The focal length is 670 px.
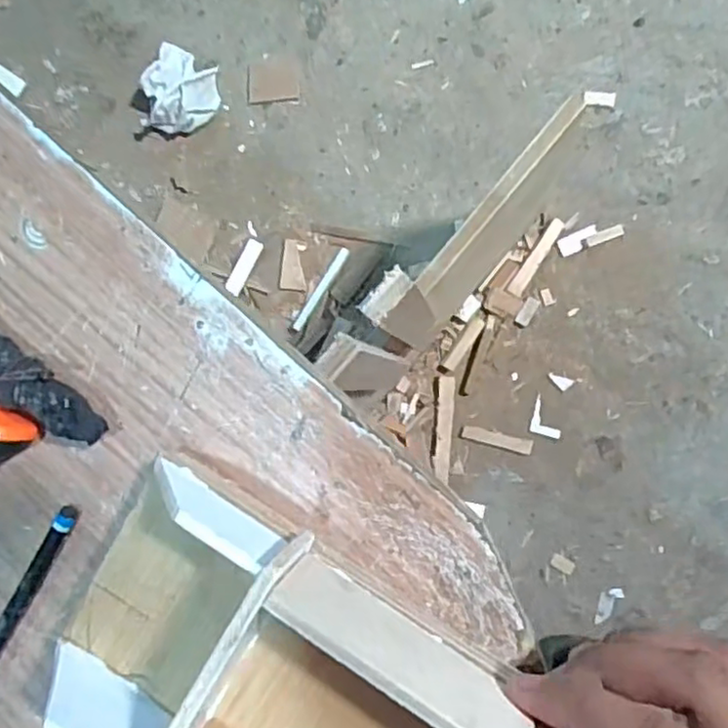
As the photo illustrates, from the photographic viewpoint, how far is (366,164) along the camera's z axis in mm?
1035

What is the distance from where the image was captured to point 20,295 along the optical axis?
0.280 metres

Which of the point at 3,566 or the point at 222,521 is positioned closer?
the point at 222,521

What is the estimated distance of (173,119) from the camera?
1040mm

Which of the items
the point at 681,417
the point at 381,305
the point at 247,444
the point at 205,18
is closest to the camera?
the point at 247,444

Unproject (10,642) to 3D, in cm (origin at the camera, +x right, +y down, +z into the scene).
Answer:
(-14.5, 11.4, 27.4)

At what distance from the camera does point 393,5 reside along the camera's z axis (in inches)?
41.17

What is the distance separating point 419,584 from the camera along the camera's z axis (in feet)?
0.818

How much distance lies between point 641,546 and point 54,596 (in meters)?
0.865

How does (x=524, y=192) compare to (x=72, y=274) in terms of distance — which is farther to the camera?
(x=524, y=192)

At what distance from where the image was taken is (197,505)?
22.1 centimetres

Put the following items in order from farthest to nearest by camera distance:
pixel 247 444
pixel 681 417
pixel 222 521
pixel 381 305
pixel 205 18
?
pixel 205 18, pixel 681 417, pixel 381 305, pixel 247 444, pixel 222 521

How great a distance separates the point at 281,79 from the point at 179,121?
0.174 m

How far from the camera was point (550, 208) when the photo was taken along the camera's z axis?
0.974 meters

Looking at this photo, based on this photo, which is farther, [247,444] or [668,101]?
[668,101]

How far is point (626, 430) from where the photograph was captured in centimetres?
95.1

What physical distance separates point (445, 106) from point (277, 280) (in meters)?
0.368

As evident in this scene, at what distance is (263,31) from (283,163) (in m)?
0.222

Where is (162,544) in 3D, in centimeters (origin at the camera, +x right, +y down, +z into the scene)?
(-7.4, 6.6, 24.5)

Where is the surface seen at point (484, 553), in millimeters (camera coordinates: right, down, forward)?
(44, 70, 245)

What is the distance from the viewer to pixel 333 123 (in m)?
1.044

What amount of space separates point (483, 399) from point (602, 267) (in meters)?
0.257

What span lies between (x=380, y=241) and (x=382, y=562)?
816 mm
